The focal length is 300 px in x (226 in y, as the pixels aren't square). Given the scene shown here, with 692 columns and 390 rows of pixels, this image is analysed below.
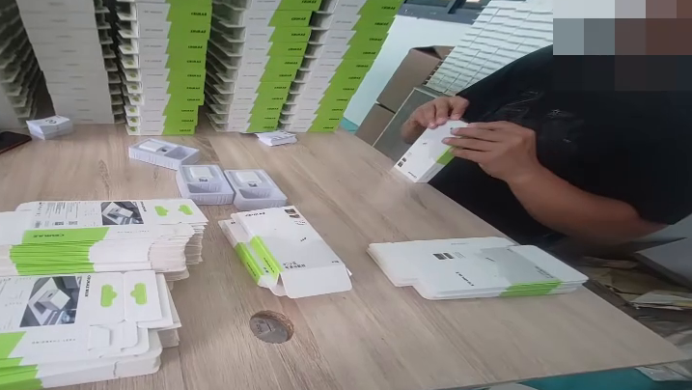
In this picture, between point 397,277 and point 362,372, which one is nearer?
point 362,372

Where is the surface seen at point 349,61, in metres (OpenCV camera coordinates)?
(-0.016, -0.401, 0.906)

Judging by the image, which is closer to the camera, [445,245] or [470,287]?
[470,287]

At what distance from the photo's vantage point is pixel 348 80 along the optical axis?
945 mm

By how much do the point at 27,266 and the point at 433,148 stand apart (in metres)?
0.81

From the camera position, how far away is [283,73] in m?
0.84

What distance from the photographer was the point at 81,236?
23.3 cm

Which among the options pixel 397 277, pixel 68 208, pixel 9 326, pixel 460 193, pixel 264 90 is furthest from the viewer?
pixel 460 193

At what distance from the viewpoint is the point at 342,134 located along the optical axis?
1036 millimetres

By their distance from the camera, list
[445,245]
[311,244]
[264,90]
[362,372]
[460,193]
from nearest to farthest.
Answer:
[362,372] → [311,244] → [445,245] → [264,90] → [460,193]

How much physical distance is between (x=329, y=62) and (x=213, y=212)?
1.929 ft

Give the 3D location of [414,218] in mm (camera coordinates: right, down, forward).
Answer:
(114, 64, 690)

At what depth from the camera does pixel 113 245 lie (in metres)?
0.25

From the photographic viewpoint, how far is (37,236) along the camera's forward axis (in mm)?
205

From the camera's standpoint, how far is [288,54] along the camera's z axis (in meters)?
0.81

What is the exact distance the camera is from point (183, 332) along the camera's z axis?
0.892ft

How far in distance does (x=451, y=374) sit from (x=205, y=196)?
454 mm

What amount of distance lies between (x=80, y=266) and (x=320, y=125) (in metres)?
0.87

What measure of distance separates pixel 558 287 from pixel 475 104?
62.8cm

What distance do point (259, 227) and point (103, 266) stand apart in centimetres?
21.7

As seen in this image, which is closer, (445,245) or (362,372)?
(362,372)

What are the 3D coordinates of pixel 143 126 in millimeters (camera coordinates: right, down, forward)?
(-461, -251, 688)

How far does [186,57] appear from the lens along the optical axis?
0.66 metres
